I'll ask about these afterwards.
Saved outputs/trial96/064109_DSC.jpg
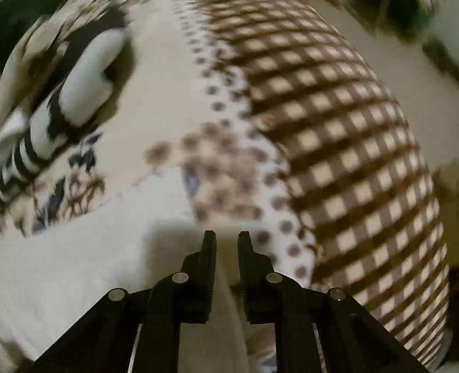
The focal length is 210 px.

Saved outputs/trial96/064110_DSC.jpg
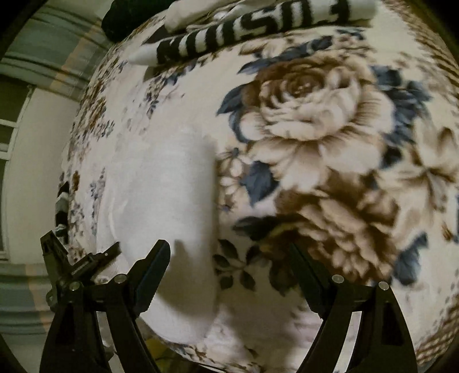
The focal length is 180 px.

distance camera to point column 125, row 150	347 mm
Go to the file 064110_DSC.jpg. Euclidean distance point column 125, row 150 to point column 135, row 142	43 mm
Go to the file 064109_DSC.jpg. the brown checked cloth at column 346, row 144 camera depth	172 mm
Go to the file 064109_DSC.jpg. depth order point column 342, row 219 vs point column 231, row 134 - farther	point column 231, row 134
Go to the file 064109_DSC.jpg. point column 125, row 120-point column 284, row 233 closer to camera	point column 284, row 233
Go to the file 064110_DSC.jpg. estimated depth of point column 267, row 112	199 mm
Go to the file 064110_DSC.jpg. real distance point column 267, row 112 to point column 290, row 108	30 mm
